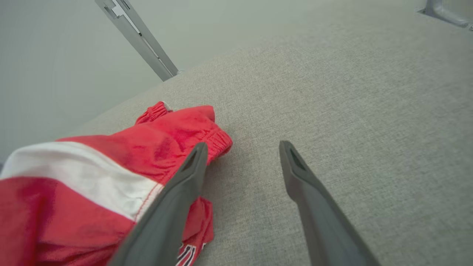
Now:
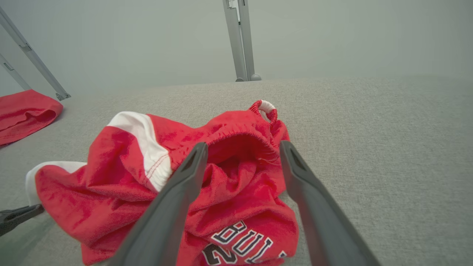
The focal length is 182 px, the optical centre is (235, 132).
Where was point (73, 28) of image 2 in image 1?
out of view
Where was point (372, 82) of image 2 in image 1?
[259, 44]
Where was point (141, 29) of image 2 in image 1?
[45, 77]
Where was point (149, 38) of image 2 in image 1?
[58, 82]
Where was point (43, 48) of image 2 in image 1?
out of view
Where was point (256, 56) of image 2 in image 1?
[171, 56]
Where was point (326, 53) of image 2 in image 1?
[234, 26]
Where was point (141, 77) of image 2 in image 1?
[73, 122]
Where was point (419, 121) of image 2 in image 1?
[293, 68]
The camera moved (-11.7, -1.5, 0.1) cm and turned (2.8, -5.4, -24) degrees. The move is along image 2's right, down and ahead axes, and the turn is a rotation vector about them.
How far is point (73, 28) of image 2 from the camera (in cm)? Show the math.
Same point in image 1: out of view, so can't triangulate
Depth: about 70.1 cm
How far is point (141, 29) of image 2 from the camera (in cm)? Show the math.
Same point in image 1: (45, 77)
Lens distortion: too large to triangulate
Depth: about 65.5 cm
